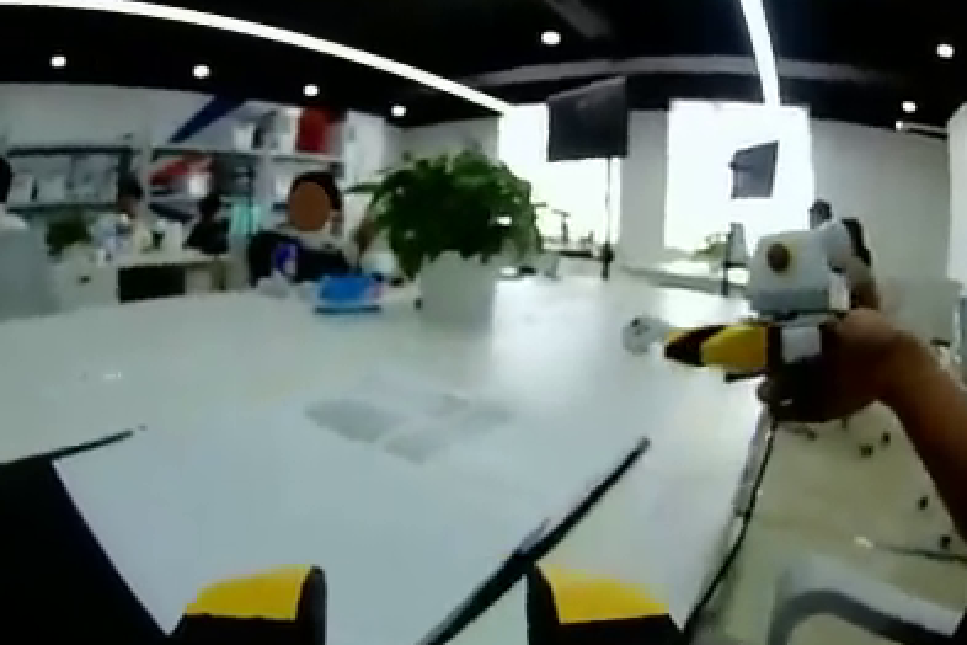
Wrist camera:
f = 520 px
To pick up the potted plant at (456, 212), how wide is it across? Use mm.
That'd be about 254 mm.
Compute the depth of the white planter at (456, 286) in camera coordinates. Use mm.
I'd say 919 mm.
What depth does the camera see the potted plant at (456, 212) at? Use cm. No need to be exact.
Roughly 85 cm from the viewpoint.
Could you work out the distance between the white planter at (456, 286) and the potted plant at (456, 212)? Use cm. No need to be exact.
That's roughly 14 cm.
